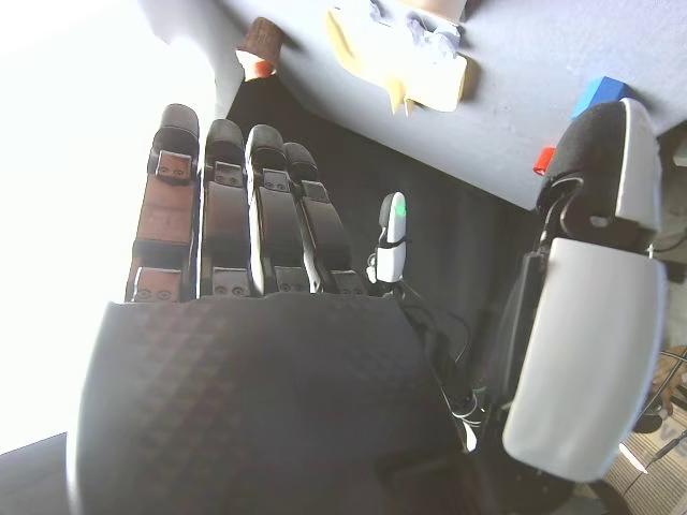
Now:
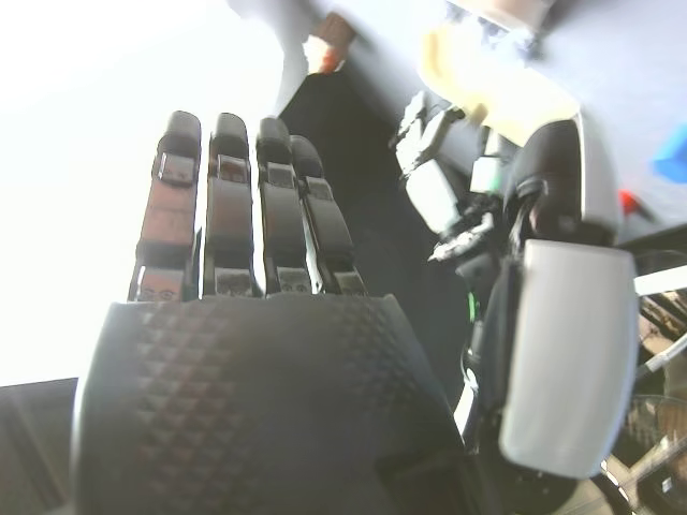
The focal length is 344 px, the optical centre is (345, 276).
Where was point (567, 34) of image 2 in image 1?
[485, 20]
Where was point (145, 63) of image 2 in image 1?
[77, 91]
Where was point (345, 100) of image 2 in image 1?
[281, 102]
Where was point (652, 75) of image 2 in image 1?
[561, 48]
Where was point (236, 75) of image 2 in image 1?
[172, 91]
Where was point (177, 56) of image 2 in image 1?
[110, 79]
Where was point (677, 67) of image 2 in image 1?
[581, 39]
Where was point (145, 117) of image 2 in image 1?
[85, 146]
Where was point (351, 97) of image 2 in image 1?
[287, 98]
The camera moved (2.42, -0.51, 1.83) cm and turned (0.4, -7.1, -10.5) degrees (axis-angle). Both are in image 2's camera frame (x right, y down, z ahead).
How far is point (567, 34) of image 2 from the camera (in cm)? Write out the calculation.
Same point in image 1: (485, 20)
Lens distortion: too large to triangulate
Depth: about 25.4 cm
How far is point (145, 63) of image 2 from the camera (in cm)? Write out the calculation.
Same point in image 1: (77, 91)
Lens distortion: too large to triangulate
Depth: about 43.2 cm
